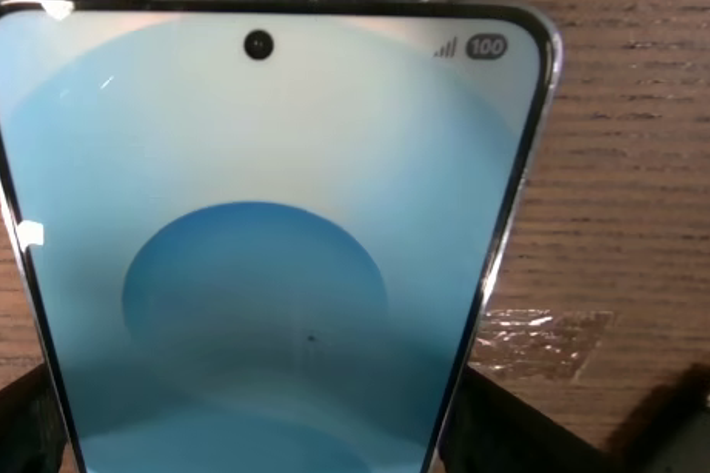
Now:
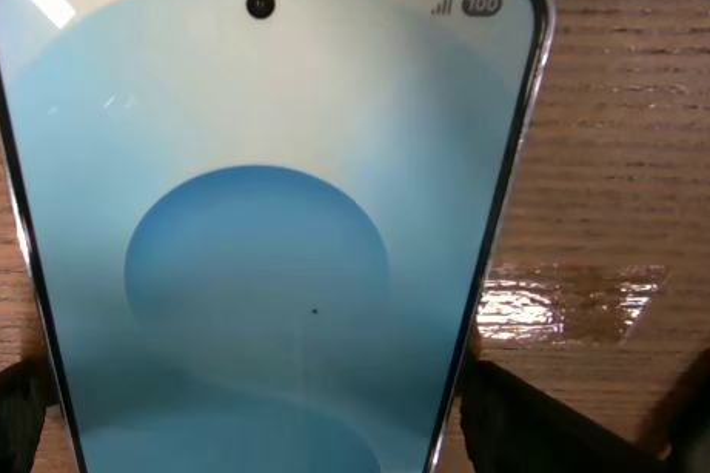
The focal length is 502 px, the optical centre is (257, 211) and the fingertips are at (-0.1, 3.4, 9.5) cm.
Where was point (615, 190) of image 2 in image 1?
[560, 243]
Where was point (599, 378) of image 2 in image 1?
[553, 411]
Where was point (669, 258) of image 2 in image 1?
[617, 304]
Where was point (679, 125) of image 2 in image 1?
[623, 183]
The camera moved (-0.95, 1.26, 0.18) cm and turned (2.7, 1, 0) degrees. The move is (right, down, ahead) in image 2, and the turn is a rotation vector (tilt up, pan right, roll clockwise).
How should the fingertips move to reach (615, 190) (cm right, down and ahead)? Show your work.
Match in image 1: (560, 243)
Lens distortion: small
Corrected for the turn = (560, 243) rotated by (-2.7, -1, 0) degrees = (549, 266)
Parallax in y = 266 - 190 = 76 px
Pixels from centre = 266 - 211 = 55 px
Depth = (focal length × move down - pixels from centre × move ahead) / parallax = (502 × 1.26 - 55 × 0.18) / 76 = (632.52 - 9.9) / 76 = 622.62 / 76 = 8.2 cm
Right of the camera = (x - centre x) × depth / focal length = (615 - 257) × 8.2 / 502 = 5.8 cm
Down from the camera = (y - centre y) × depth / focal length = (190 - 211) × 8.2 / 502 = -0.3 cm
From the fingertips = (right, down, depth) - fingertips = (5.8, -0.3, 8.2) - (-0.1, 3.4, 9.5) = (5.9, -3.7, -1.3) cm
If I closed now, would that point be between the fingertips? no
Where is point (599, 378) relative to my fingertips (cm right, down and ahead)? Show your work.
Match in image 1: (553, 411)
Lens distortion: small
Corrected for the turn = (553, 411) rotated by (-2.7, -1, 0) degrees = (547, 437)
Parallax in y = 437 - 378 = 59 px
Pixels from centre = 437 - 211 = 226 px
Depth = (focal length × move down - pixels from centre × move ahead) / parallax = (502 × 1.26 - 226 × 0.18) / 59 = (632.52 - 40.68) / 59 = 591.84 / 59 = 10.0 cm
Right of the camera = (x - centre x) × depth / focal length = (599 - 257) × 10.0 / 502 = 6.8 cm
Down from the camera = (y - centre y) × depth / focal length = (378 - 211) × 10.0 / 502 = 3.3 cm
From the fingertips = (right, down, depth) - fingertips = (6.8, 3.3, 10.0) - (-0.1, 3.4, 9.5) = (6.9, -0.1, 0.5) cm
If I closed now, would that point be between the fingertips? no
